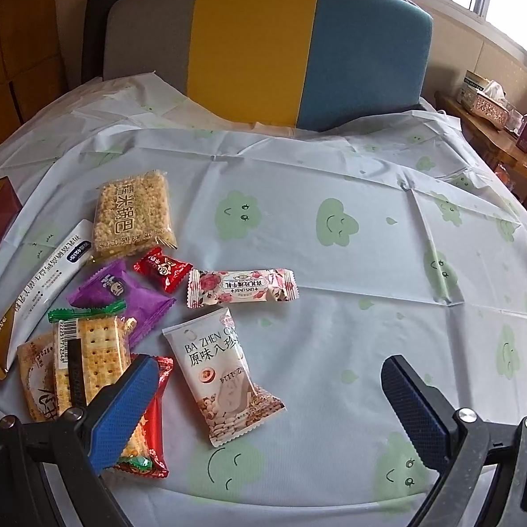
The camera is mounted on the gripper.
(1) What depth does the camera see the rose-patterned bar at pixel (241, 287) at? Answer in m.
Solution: 0.199 metres.
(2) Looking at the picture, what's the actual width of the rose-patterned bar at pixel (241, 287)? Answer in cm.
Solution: I'd estimate 2.4 centimetres.
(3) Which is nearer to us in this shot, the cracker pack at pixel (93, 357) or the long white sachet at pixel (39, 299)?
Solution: The cracker pack is nearer the lens.
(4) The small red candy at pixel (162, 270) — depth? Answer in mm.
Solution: Looks like 200 millimetres.
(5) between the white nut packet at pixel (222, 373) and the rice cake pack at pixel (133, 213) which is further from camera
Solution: The rice cake pack is further away.
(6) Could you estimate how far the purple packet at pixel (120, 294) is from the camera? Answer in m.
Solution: About 0.168 metres.
